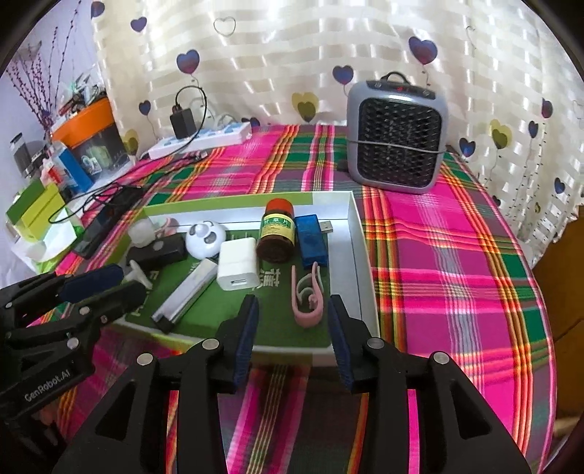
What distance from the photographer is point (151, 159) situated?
0.443 metres

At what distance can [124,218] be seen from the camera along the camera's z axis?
28.1cm

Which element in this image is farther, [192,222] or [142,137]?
[142,137]

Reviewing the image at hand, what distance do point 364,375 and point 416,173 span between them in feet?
0.756

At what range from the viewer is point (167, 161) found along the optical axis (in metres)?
0.414

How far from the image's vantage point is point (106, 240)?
0.825 feet

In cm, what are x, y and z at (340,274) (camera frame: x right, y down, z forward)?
(4.1, 2.5, 17.9)

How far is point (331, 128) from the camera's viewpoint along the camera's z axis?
428 millimetres

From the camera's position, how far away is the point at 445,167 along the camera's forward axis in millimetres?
299

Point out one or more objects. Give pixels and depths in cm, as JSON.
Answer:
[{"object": "crowded tray", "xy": [360, 233], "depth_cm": 16.9}]

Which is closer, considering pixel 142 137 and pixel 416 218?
pixel 416 218

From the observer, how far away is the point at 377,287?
0.168 metres

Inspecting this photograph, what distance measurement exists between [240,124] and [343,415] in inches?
19.85

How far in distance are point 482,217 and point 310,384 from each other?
0.923 feet

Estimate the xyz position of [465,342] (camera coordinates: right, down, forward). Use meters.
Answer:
(0.135, 0.076, 0.122)

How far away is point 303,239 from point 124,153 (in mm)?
578

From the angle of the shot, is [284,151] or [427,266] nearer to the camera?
[427,266]

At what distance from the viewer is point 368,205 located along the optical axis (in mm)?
237
